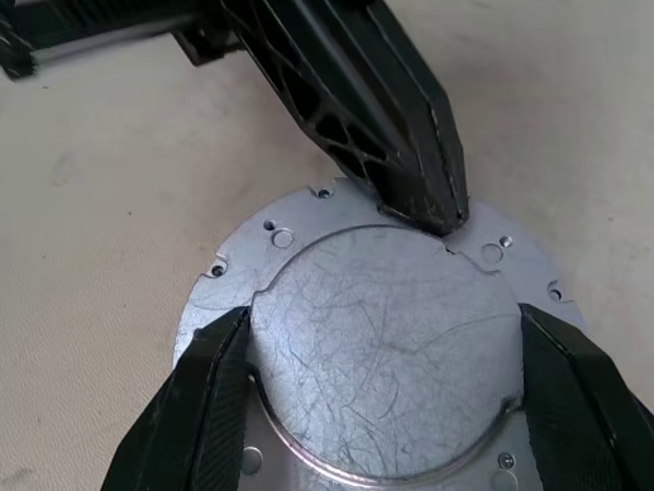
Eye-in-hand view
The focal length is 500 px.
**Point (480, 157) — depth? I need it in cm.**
That's 17.6 centimeters.

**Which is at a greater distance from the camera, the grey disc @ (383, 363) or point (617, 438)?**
The grey disc @ (383, 363), I'd say.

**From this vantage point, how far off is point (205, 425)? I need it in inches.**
2.8 inches or so.

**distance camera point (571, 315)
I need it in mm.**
Roughly 107 millimeters.

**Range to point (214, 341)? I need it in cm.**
9.0 centimeters from the camera.

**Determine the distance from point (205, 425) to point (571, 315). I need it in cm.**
Roughly 7.9 centimeters in a straight line.

